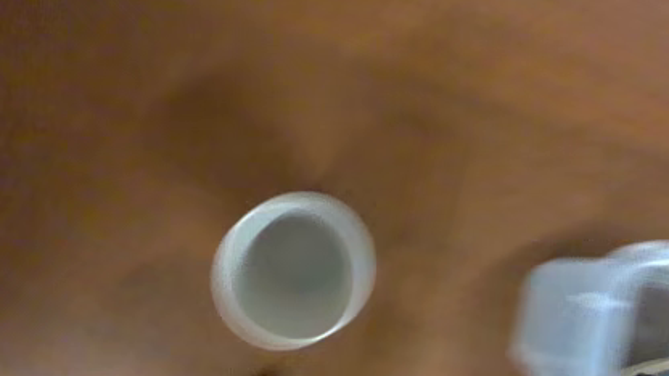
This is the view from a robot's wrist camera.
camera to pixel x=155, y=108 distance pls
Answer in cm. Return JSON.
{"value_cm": 36.8}
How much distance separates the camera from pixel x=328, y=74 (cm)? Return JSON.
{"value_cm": 36.9}
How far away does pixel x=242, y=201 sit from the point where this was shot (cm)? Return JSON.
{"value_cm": 36.3}
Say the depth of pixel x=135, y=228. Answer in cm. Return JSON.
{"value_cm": 36.3}
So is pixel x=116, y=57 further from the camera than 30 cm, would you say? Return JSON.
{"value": true}
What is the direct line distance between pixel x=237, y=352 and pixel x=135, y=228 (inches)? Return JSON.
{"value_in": 4.3}
